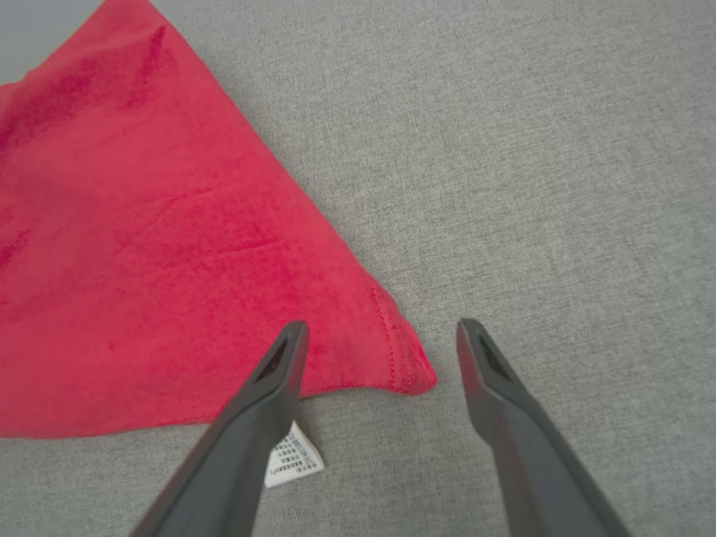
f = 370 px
| depth to the spot at <29, 504> | 6.2in |
| the spot at <577, 375> camera distance | 4.8in |
| foreground pick, the spot at <664, 387> vs the spot at <195, 320> | The spot at <664, 387> |
| the spot at <368, 453> camera distance | 5.2in |
| sensor-to-spot at <324, 277> distance | 5.5in |
| the spot at <400, 429> distance to camera | 5.2in |
